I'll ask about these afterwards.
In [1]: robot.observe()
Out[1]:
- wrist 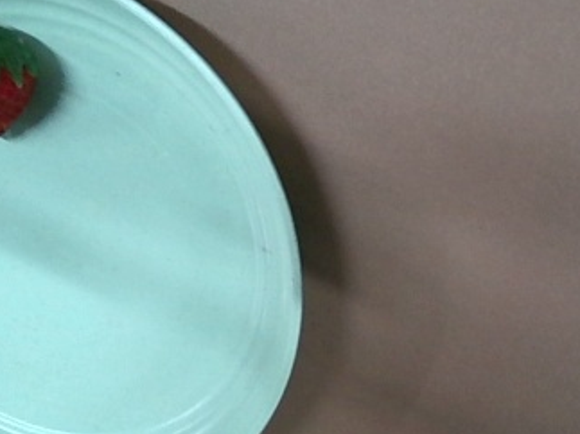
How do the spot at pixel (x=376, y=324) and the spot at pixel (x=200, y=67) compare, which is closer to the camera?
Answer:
the spot at pixel (x=200, y=67)
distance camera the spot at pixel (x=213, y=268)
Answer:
around 25.0 centimetres
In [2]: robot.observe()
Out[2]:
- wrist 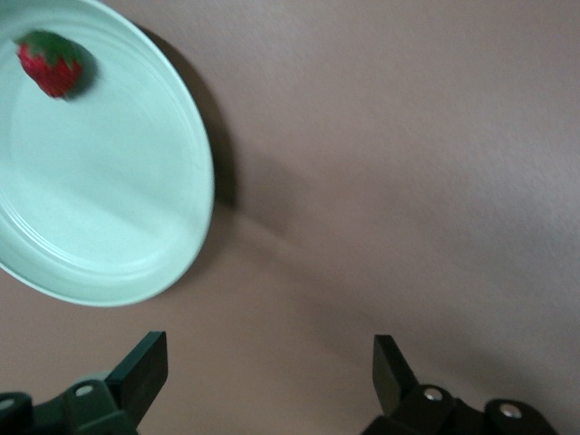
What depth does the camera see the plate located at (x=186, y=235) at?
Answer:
around 23.6 centimetres
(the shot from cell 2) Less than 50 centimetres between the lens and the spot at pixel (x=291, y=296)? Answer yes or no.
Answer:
yes
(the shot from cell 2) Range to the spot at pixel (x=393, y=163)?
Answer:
around 21.4 centimetres
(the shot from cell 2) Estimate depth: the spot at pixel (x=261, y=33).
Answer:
around 20.0 centimetres
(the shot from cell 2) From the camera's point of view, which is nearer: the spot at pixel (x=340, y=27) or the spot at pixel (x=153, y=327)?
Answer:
the spot at pixel (x=340, y=27)
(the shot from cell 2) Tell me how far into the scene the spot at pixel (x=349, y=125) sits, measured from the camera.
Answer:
around 21.0 centimetres
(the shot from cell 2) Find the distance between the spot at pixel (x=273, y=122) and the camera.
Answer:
around 21.5 centimetres
